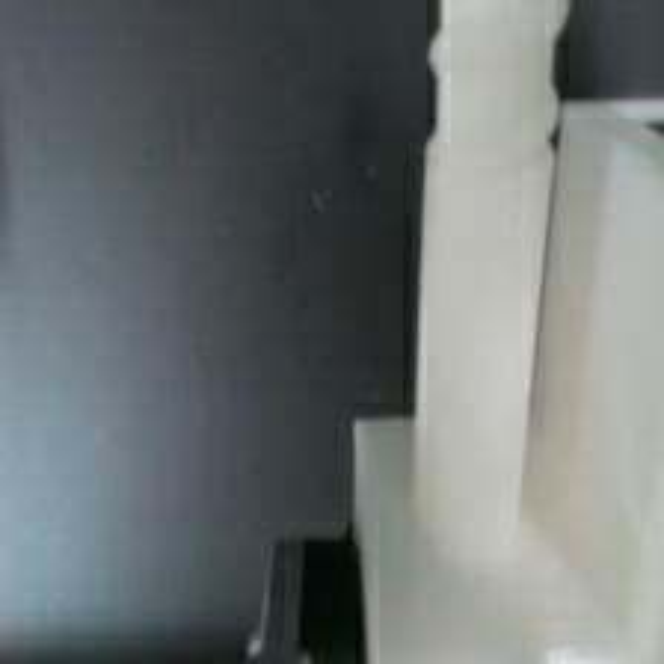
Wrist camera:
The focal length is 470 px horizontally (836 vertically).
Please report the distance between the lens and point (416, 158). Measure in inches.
The camera is 4.9 inches from point (416, 158).

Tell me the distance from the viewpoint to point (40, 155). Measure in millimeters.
About 132 millimeters from the camera.

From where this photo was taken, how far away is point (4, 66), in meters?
It's roughly 0.127 meters from the lens.

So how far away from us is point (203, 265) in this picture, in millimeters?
About 135 millimeters.

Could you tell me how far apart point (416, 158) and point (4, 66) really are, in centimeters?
Best guess: 11.3 centimeters.

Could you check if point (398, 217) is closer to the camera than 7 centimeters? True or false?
False

